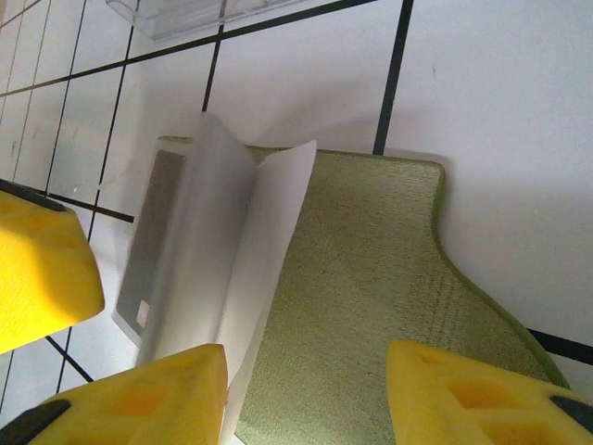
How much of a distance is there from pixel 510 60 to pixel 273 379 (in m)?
0.120

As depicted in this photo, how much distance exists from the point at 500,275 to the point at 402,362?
0.036m

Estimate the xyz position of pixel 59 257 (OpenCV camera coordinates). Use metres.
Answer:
(-0.061, 0.008, 0.094)

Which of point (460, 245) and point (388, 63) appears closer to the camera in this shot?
point (460, 245)

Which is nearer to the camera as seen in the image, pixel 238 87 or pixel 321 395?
pixel 321 395

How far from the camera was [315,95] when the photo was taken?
0.138m

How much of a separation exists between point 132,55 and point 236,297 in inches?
7.41

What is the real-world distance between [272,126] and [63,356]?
0.215 metres

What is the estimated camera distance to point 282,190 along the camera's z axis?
140mm

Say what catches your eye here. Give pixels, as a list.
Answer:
- card holder (206, 232)
- clear sleeves (233, 233)

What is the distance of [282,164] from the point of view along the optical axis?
0.467ft

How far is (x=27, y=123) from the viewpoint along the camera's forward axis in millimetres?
364

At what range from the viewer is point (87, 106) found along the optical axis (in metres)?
0.273

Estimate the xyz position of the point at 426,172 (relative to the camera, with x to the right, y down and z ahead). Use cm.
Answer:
(3.8, -1.6, 10.7)

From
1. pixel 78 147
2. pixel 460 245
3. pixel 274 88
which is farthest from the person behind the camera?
pixel 78 147

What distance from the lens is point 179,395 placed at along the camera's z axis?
0.215 ft

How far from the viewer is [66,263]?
0.094 metres

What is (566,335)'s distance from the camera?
0.272ft
